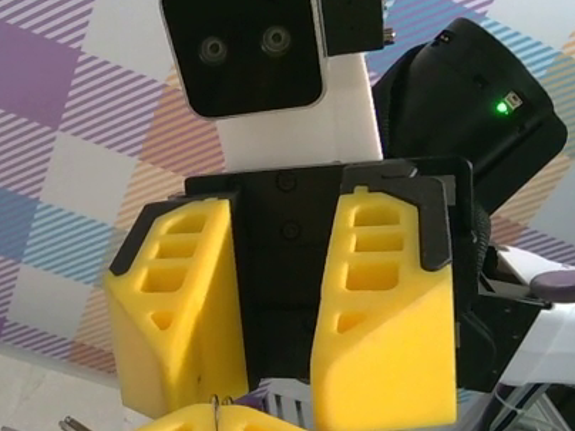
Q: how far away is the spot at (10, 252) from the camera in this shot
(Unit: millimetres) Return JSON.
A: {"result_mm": 618}
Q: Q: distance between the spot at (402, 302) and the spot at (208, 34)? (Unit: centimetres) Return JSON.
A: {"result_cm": 9.3}
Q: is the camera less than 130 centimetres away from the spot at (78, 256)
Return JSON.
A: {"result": true}
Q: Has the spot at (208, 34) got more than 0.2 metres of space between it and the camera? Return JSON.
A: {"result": false}
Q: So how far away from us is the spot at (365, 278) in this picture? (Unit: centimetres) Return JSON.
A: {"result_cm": 11.9}
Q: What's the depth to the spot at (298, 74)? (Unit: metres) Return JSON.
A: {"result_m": 0.161}
